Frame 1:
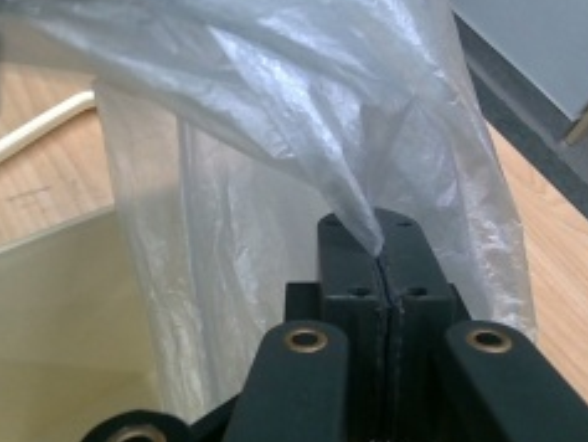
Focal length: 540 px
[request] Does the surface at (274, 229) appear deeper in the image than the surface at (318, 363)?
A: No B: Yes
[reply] B
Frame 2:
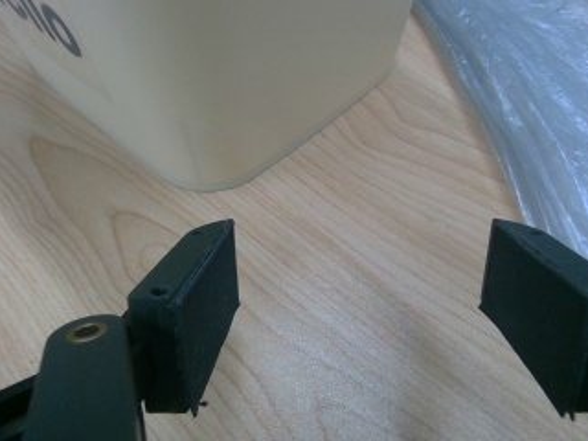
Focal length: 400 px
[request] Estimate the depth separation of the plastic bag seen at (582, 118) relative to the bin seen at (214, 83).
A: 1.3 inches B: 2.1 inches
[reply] B
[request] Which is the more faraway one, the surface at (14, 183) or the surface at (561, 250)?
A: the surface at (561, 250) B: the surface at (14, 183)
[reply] B
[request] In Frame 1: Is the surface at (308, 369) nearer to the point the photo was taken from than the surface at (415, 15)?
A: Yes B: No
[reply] A
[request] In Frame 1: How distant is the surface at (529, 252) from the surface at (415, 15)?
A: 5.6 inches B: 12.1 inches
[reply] B
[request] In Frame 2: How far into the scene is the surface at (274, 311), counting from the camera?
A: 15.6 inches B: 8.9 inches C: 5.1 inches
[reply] C
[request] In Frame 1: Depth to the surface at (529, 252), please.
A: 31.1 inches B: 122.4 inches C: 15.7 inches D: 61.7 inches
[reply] C
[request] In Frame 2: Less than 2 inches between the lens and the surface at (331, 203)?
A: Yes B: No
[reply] B
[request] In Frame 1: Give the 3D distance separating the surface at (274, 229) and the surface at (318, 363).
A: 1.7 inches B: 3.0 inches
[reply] B
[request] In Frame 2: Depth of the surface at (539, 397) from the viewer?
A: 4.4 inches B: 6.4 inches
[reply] A
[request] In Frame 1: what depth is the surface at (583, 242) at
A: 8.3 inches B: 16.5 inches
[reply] B
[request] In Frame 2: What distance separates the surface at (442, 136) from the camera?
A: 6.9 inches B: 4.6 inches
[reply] A
